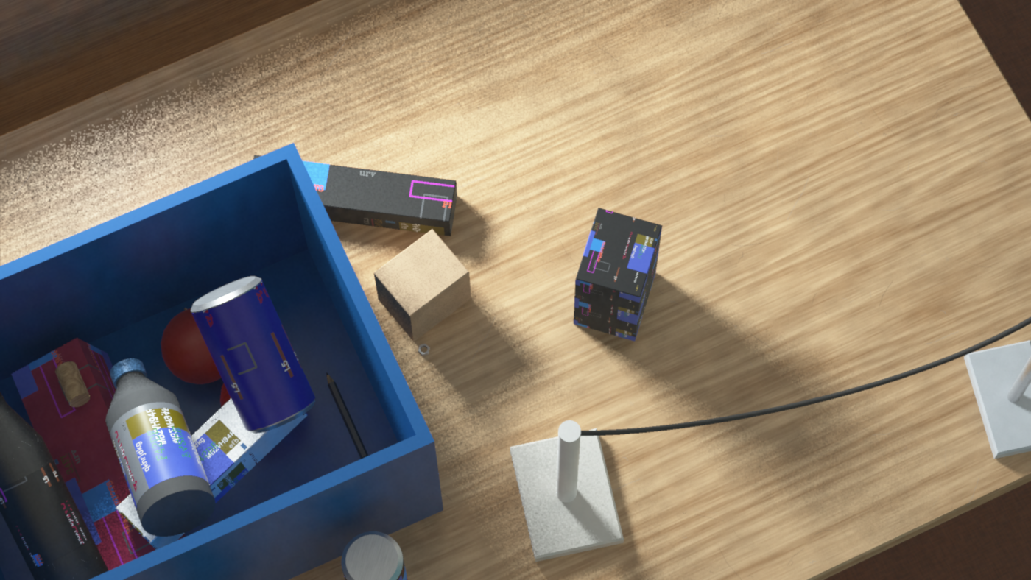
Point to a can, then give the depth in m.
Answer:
[253,355], 2.048 m

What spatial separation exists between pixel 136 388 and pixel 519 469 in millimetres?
367

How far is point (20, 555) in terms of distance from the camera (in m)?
2.212

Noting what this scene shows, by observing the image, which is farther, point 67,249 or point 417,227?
point 417,227

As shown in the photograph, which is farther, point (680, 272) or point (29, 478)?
point (680, 272)

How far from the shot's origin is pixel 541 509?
221.1 cm

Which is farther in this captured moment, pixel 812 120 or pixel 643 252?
pixel 812 120

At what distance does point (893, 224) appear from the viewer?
2.322 m

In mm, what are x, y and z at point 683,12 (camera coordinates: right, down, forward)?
(166, -275, 2402)

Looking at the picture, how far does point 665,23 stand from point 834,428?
44.4 centimetres

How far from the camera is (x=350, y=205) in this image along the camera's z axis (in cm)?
229.1

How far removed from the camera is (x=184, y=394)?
2264 millimetres

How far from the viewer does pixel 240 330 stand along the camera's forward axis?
204.4cm

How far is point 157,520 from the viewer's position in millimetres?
2040

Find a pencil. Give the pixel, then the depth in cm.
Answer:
[347, 417], 224.8 cm

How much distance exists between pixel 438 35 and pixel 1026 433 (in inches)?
27.06

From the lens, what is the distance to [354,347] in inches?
89.35

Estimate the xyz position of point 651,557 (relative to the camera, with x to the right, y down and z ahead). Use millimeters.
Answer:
(124, 244, 2210)

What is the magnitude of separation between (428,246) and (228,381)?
0.878 feet
